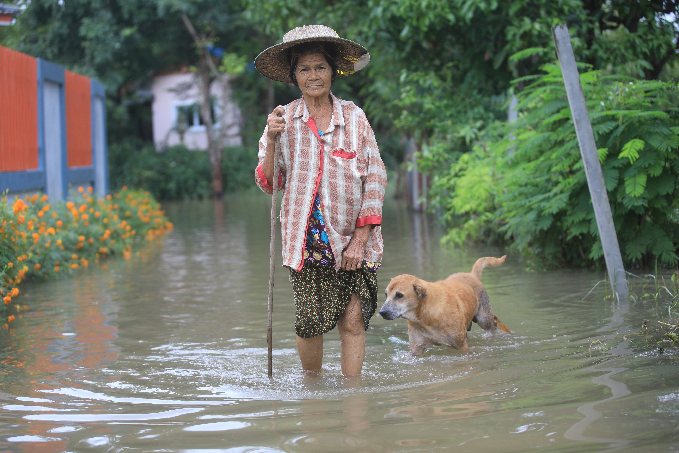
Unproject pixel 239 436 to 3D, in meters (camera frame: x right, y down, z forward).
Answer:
(-0.51, 1.07, 3.13)

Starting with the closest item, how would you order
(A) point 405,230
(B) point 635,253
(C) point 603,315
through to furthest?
(C) point 603,315, (B) point 635,253, (A) point 405,230

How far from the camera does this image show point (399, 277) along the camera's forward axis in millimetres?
4660

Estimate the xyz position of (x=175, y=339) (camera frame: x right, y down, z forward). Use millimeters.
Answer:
(-1455, 999, 5453)

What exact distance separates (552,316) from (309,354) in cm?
244

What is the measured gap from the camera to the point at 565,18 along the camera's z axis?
11195 mm

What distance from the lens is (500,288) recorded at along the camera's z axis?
22.5ft

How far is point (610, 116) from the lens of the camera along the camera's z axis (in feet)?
21.2

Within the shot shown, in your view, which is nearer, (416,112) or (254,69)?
(416,112)

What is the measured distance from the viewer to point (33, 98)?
425 inches

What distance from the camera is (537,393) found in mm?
3453

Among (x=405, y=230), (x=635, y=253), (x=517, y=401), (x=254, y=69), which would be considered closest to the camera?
(x=517, y=401)

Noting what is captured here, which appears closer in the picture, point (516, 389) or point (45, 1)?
point (516, 389)

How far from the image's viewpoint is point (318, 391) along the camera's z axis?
3871 mm

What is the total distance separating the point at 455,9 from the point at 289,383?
9.20 m

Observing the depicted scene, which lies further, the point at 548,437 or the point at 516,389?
the point at 516,389

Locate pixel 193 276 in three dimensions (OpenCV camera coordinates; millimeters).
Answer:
(-2077, 703, 8719)

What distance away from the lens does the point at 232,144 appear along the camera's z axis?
32781 millimetres

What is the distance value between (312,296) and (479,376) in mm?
1204

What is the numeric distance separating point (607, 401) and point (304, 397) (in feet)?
5.59

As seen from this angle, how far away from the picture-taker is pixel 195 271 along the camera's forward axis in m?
9.12

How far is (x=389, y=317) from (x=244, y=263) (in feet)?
17.5

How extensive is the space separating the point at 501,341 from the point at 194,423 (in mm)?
2661
